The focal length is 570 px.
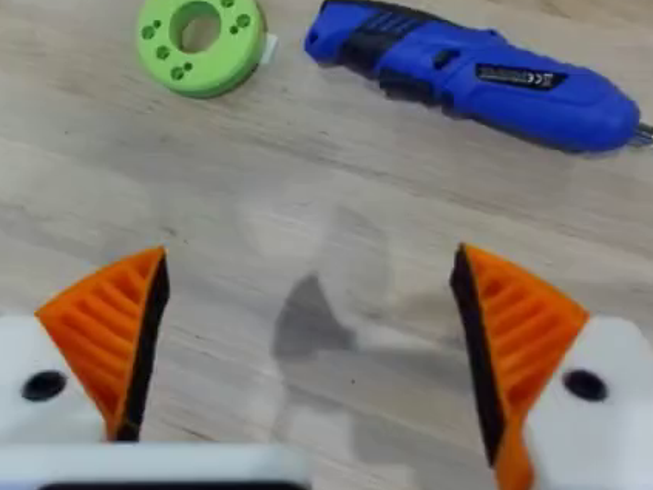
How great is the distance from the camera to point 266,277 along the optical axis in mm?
385

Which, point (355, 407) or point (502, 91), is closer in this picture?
point (502, 91)

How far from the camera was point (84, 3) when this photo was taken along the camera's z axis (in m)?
0.41

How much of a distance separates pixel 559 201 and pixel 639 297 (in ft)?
0.25

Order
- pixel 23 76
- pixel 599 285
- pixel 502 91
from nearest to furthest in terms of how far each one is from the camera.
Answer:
pixel 502 91, pixel 599 285, pixel 23 76

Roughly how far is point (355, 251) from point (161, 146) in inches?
6.25

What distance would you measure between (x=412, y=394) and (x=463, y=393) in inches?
1.25

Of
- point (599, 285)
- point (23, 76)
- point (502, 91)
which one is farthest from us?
point (23, 76)

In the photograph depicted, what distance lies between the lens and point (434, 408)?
1.201 feet

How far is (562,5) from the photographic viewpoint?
37.4cm

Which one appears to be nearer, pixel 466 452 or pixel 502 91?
pixel 502 91

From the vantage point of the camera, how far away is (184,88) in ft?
1.25

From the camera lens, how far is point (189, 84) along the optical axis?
0.38 metres

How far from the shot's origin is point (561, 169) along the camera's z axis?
0.37m

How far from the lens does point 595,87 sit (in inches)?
13.08

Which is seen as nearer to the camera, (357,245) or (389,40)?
(389,40)

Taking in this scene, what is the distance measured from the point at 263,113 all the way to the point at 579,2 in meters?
0.22

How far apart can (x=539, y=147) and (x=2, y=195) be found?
384 mm

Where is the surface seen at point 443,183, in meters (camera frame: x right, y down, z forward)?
(0.077, -0.041, 0.375)

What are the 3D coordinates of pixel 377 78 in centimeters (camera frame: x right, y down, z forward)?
(3.2, -10.7, 36.3)

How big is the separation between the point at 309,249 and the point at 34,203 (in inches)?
8.24

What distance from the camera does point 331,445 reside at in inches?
14.65

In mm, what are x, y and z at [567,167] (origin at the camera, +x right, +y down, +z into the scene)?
(153, -49, 367)
